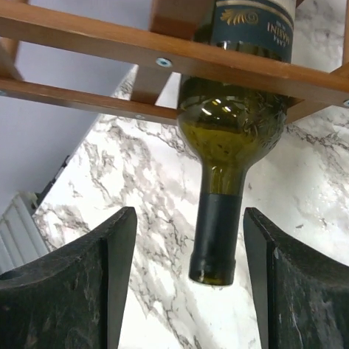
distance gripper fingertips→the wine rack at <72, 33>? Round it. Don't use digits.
four inches
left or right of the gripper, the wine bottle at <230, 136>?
right
